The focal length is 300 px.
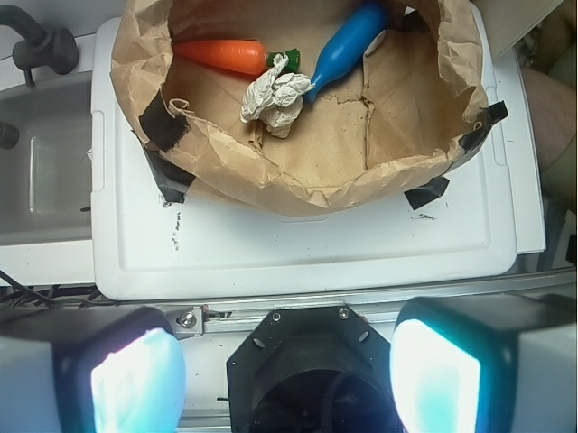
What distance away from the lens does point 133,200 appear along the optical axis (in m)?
0.28

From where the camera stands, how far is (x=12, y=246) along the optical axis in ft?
0.96

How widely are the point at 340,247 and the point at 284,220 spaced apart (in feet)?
0.19

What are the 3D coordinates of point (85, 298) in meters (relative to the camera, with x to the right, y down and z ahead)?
(-0.190, 0.078, 0.289)

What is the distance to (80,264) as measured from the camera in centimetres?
28.9

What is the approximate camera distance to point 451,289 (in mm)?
271

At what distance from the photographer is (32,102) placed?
31.7 centimetres

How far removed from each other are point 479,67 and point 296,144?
0.15 meters

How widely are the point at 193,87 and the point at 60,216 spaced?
8.10 inches

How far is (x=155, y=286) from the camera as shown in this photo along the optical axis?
10.94 inches

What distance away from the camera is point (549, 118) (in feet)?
1.12

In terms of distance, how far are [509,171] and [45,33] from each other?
487 millimetres

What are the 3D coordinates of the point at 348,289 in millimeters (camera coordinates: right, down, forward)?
(68, 63, 273)

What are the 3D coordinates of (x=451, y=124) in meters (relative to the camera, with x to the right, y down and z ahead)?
(0.141, -0.077, 0.231)

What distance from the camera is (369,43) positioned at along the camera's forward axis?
0.879ft

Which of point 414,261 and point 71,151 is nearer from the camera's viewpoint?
point 414,261

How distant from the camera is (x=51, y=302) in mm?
288

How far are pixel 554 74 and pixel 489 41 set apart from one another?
0.597 feet

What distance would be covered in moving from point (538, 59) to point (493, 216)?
0.28m

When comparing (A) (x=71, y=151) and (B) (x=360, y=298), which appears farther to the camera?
(A) (x=71, y=151)
